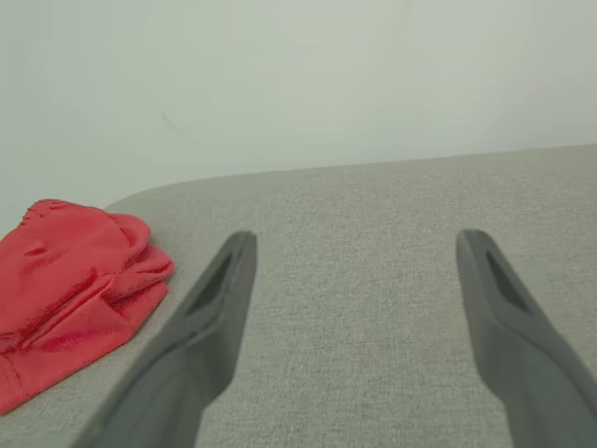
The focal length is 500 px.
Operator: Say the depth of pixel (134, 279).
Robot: 12.8 in
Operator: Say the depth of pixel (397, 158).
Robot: 25.1 in
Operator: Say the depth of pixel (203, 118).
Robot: 25.8 in
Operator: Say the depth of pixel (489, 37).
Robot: 21.8 in
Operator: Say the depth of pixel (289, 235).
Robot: 14.7 in
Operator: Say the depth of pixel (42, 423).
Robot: 10.7 in
